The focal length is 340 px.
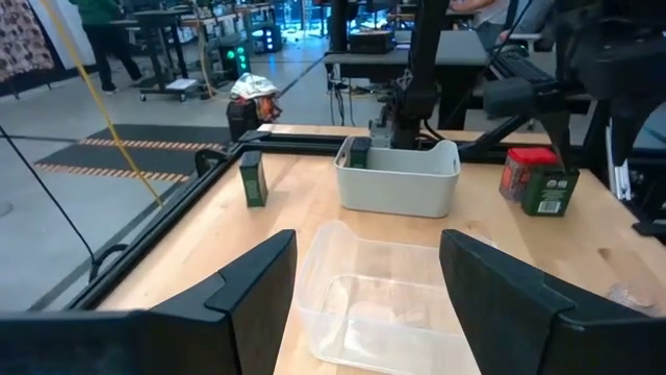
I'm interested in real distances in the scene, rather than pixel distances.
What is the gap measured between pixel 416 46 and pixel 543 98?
31.1 centimetres

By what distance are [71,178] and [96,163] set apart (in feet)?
0.867

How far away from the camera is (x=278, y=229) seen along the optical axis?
0.527m

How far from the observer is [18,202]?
224.0 cm

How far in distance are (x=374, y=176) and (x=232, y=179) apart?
0.306 metres

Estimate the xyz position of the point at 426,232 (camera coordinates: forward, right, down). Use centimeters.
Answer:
(51.0, 13.7, 6.4)

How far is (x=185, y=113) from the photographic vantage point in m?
3.721

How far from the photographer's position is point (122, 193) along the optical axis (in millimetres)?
2297

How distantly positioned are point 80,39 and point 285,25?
9.108 feet

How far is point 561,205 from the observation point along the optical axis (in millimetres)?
518

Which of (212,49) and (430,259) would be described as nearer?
(430,259)

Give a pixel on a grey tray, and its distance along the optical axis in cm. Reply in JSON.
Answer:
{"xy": [399, 177], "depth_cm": 50.7}

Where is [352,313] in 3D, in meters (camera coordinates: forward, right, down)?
(0.389, 0.019, 0.141)

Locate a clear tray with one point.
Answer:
[385, 302]

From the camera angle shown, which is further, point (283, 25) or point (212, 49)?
point (283, 25)

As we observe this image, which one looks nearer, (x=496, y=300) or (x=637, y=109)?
(x=496, y=300)

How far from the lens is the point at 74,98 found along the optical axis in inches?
173.14

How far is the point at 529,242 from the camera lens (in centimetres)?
48.3

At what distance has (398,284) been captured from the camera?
42.3cm
